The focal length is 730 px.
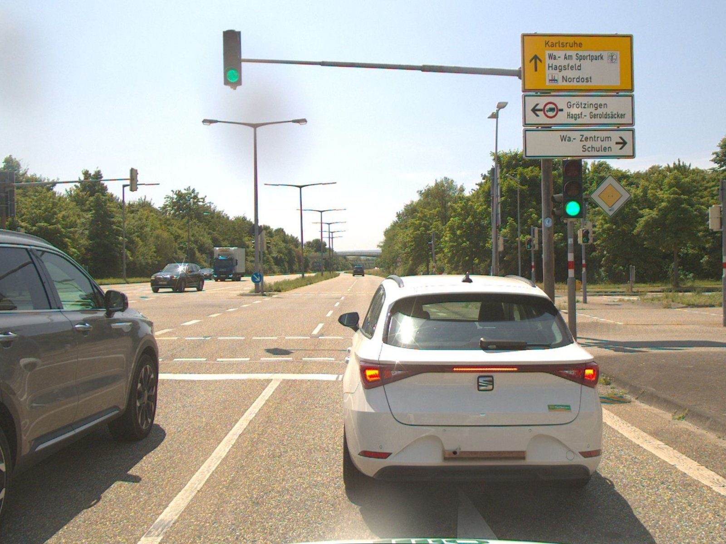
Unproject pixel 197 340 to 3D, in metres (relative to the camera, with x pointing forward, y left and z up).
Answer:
(15.35, 3.42, -1.36)

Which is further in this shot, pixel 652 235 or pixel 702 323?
pixel 652 235

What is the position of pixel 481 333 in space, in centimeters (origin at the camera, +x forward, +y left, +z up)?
(442, -72, -36)

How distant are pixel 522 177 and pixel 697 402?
54446 mm

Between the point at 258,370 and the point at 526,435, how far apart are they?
23.9 feet

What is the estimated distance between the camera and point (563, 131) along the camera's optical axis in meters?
16.3

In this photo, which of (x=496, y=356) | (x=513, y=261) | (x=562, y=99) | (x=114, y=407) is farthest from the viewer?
(x=513, y=261)

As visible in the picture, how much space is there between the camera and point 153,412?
22.4ft

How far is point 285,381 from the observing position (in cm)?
980

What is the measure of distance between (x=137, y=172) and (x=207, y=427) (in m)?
35.2

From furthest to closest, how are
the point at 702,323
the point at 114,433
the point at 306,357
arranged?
the point at 702,323, the point at 306,357, the point at 114,433

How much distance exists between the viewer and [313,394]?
29.2ft

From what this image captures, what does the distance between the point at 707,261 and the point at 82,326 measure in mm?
57633

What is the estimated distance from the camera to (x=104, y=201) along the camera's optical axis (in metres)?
74.2

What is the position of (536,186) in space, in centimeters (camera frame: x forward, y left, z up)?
(5999, -1434, 673)

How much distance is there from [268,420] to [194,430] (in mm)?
835

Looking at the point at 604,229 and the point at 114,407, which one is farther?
the point at 604,229

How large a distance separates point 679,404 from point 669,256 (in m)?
54.3

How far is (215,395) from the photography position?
8.79m

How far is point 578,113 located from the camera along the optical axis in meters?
16.4

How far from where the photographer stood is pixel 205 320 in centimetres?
2126

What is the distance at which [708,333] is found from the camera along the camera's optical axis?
51.9ft

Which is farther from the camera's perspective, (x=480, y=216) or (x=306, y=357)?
(x=480, y=216)
